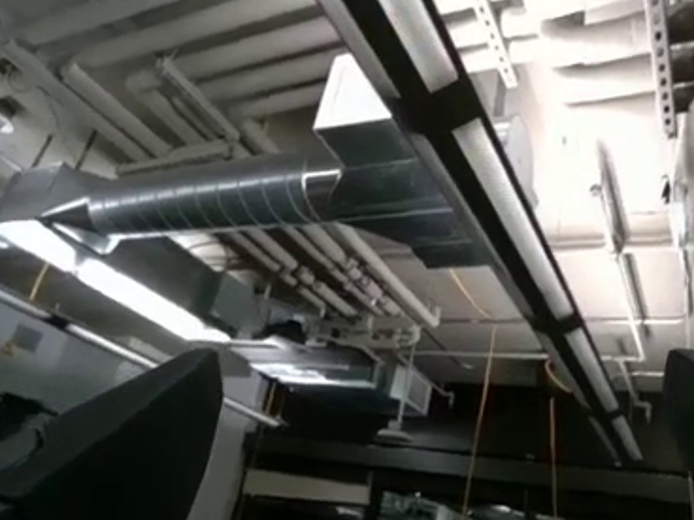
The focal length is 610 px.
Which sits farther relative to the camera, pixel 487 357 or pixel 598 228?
pixel 487 357

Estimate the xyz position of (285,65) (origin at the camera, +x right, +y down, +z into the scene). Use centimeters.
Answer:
(-22.1, -71.9, 229.2)

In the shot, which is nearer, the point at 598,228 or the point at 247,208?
the point at 247,208

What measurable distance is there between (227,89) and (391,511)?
3.89 meters

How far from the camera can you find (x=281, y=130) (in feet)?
8.76

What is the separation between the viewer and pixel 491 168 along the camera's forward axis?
150.4 centimetres

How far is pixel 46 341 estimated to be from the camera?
4.90 m

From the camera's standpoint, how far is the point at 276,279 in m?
4.08

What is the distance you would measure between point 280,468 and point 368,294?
8.730 ft

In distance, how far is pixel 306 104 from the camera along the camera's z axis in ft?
7.87

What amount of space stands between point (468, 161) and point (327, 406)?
471.1 cm

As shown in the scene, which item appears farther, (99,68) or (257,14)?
(99,68)

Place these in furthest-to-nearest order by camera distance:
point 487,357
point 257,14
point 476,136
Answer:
1. point 487,357
2. point 257,14
3. point 476,136

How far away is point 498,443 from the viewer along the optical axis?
4940mm

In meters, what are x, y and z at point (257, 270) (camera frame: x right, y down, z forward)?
(-0.573, 0.069, 4.035)

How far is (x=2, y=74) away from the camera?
9.335 feet

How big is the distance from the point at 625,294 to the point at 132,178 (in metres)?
2.68

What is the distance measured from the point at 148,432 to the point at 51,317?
4723 millimetres

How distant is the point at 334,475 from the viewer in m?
5.48

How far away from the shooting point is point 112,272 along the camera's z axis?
3534 millimetres

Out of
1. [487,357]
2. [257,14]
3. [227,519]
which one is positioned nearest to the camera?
[257,14]

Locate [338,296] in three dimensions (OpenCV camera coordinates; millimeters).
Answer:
(-48, 244, 4052)

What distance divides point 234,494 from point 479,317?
10.167ft
